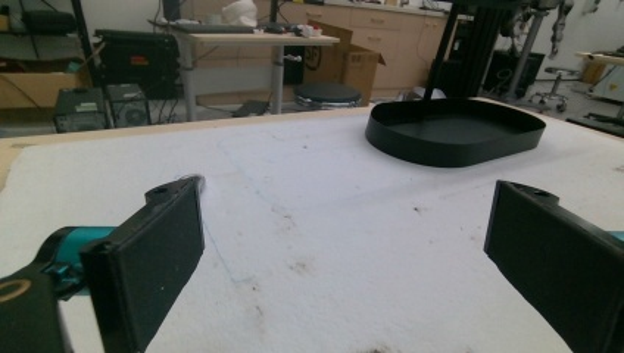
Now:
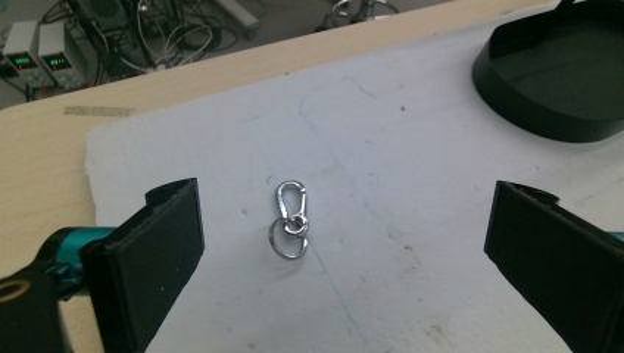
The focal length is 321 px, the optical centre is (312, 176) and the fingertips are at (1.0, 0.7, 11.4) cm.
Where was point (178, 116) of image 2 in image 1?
[113, 143]
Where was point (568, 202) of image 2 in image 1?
[435, 197]
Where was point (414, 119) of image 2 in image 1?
[313, 152]
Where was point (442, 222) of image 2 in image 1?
[322, 204]
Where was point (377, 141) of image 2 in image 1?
[278, 161]
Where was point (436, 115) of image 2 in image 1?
[331, 151]
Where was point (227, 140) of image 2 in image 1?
[149, 156]
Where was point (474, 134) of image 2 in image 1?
[361, 161]
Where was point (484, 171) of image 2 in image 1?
[365, 178]
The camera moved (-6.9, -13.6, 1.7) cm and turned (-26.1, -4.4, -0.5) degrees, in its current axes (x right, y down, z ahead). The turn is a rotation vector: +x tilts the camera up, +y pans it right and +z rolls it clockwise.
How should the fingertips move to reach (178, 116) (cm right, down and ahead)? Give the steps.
In image 1: (113, 143)
Lens distortion: small
Without the rotation = (113, 143) rotated by (26.1, 4.4, 0.5) degrees = (117, -20)
Disparity in y = -20 − 116 = -136 px
Pixels from centre = -20 − 176 = -196 px
Depth = (focal length × move down − pixels from centre × move ahead) ÷ disparity = (321 × (-13.6) − (-196) × 1.7) ÷ (-136) = (-4365.6 − (-333.2)) ÷ (-136) = -4032.4 ÷ (-136) = 29.7 cm
Right of the camera = (x − centre x) × depth ÷ focal length = (178 − 312) × 29.7 ÷ 321 = -12.4 cm
Down from the camera = (y − centre y) × depth ÷ focal length = (116 − 176) × 29.7 ÷ 321 = -5.6 cm
From the fingertips = (right, down, depth) − fingertips = (-12.4, -5.6, 29.7) − (1.0, 0.7, 11.4) = (-13.4, -6.3, 18.3) cm
Between the fingers? no
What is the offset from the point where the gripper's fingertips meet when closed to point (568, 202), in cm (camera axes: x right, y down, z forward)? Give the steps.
In image 1: (435, 197)
Lens distortion: small
Without the rotation = (435, 197) rotated by (26.1, 4.4, 0.5) degrees = (476, 43)
Disparity in y = 43 − 202 = -159 px
Pixels from centre = 43 − 176 = -133 px
Depth = (focal length × move down − pixels from centre × move ahead) ÷ disparity = (321 × (-13.6) − (-133) × 1.7) ÷ (-159) = (-4365.6 − (-226.1)) ÷ (-159) = -4139.5 ÷ (-159) = 26.0 cm
Right of the camera ≈ 21.0 cm
Down from the camera ≈ 2.1 cm
From the fingertips = (right, down, depth) − fingertips = (21.0, 2.1, 26.0) − (1.0, 0.7, 11.4) = (20.0, 1.4, 14.6) cm
Between the fingers? no
